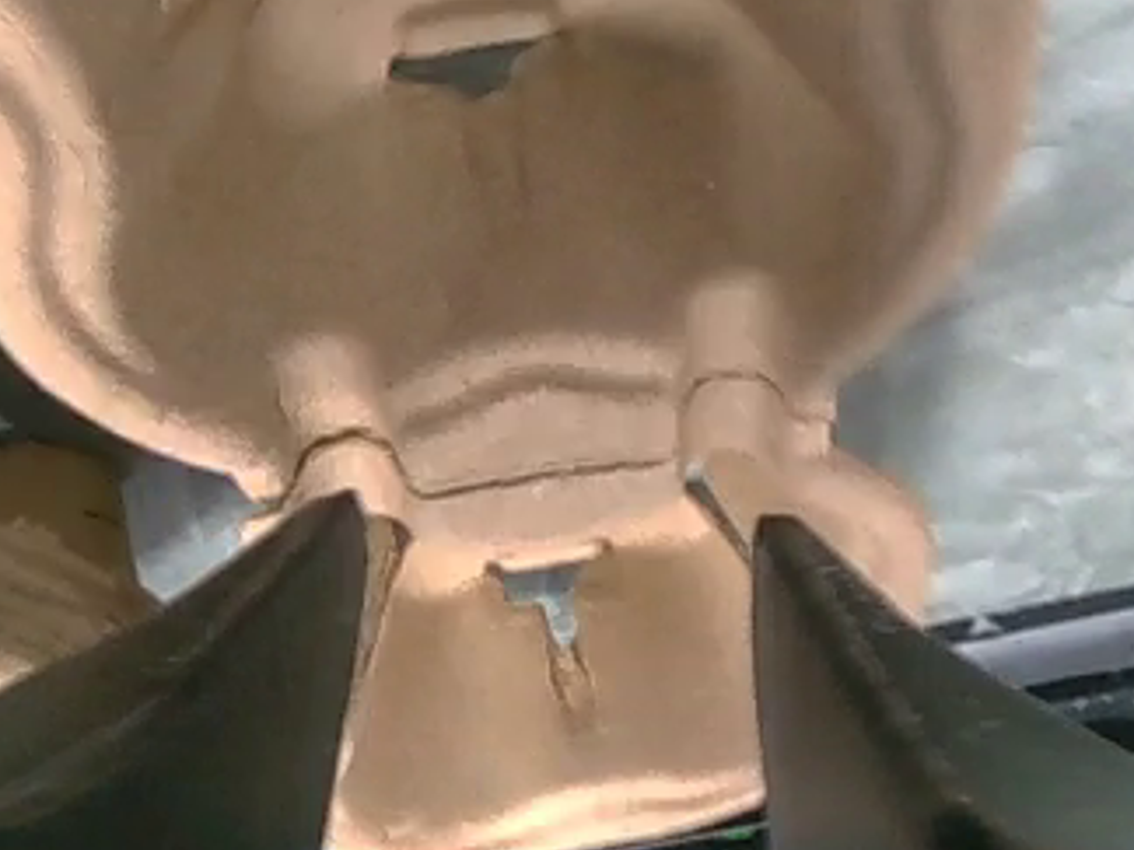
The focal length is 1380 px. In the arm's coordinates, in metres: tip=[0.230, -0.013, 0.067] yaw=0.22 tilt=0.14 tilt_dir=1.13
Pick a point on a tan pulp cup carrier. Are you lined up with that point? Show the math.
Tan pulp cup carrier: pixel (411, 50)
Going straight down, the gripper lands at: (551, 452)
Offset right in the image ≈ -0.014 m
Offset up in the image ≈ 0.028 m
Image right, in the arm's axes = (cos(yaw), sin(yaw)) = (cos(0.22), sin(0.22)) = (0.976, 0.218)
Image up, in the arm's axes = (-sin(yaw), cos(yaw)) = (-0.218, 0.976)
Move = offset right × image right + offset up × image up = -0.014 × (0.976, 0.218) + 0.028 × (-0.218, 0.976) = (-0.020, 0.024) m
New position = tip + move = (0.230, -0.013) + (-0.020, 0.024) = (0.210, 0.011) m
Distance to move = √((-0.020)² + 0.024²) = 0.031 m
Lined up (within 0.02 m)? 0.031 ≥ 0.02, so no
